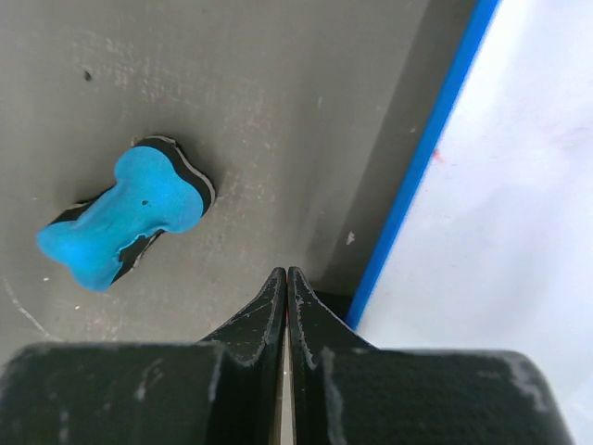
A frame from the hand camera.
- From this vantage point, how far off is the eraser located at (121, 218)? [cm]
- 14.0cm from the camera.
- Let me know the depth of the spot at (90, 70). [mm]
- 140mm.
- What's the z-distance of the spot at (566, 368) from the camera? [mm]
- 183mm, roughly.
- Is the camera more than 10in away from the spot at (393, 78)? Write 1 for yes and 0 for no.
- 0
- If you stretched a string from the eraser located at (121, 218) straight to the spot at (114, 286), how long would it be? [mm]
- roughly 62mm
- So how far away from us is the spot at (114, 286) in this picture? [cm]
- I'd say 18.5cm.
